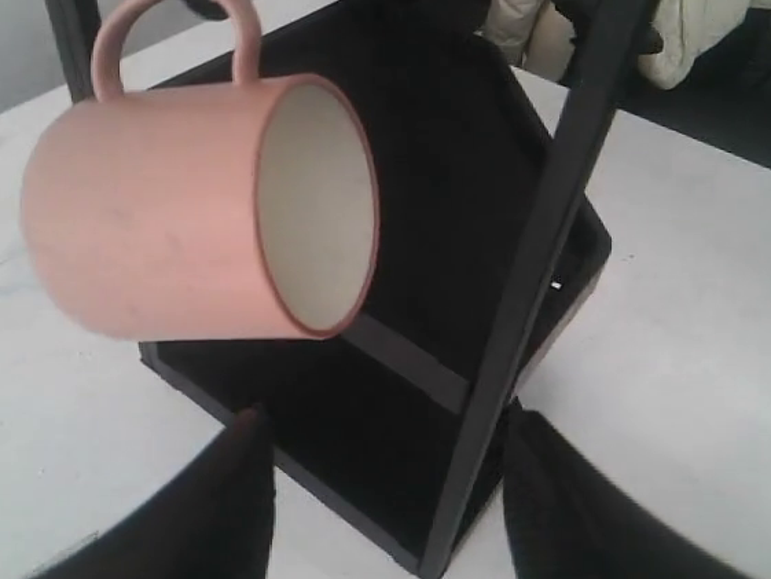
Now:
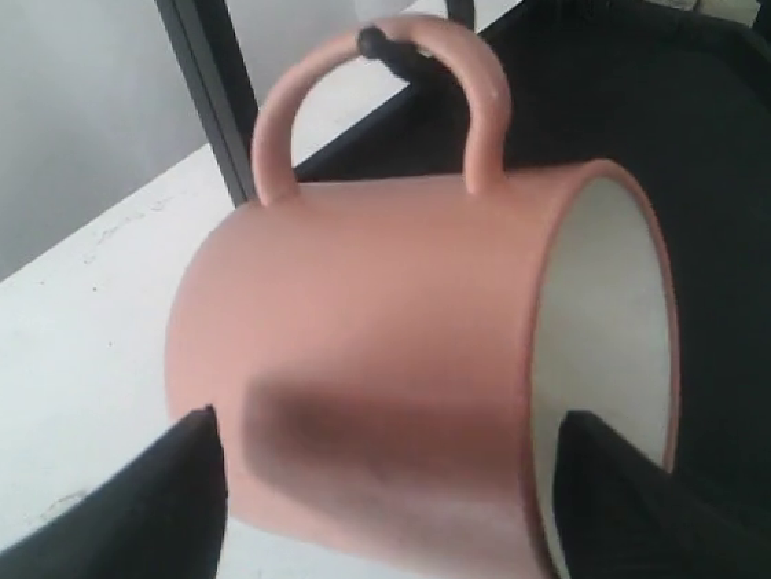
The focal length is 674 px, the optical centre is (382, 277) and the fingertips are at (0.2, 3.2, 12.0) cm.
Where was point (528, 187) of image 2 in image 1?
[268, 82]
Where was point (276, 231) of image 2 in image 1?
[105, 117]
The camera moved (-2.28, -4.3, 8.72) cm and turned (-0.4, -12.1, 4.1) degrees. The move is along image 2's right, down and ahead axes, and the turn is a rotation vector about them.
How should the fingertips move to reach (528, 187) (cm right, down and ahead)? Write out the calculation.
In image 1: (268, 82)
Lens distortion: small
Without the rotation = (268, 82) rotated by (0.4, 12.1, -4.1) degrees = (398, 83)
Shift in x = 398 - 528 = -130 px
Pixels from centre = 398 - 382 = 16 px
Depth = (focal length * move right - pixels from centre * move ahead) / shift = (674 * (-2.28) - 16 * 8.72) / (-130) = (-1536.72 - 139.52) / (-130) = -1676.24 / (-130) = 12.9 cm
Right of the camera = (x - centre x) * depth / focal length = (528 - 382) * 12.9 / 674 = 2.8 cm
Down from the camera = (y - centre y) * depth / focal length = (187 - 277) * 12.9 / 674 = -1.7 cm
Offset = (right, down, depth) - fingertips = (2.8, -1.7, 12.9) - (0.2, 3.2, 12.0) = (2.6, -4.9, 0.9) cm
Is that point where the fingertips would close? no
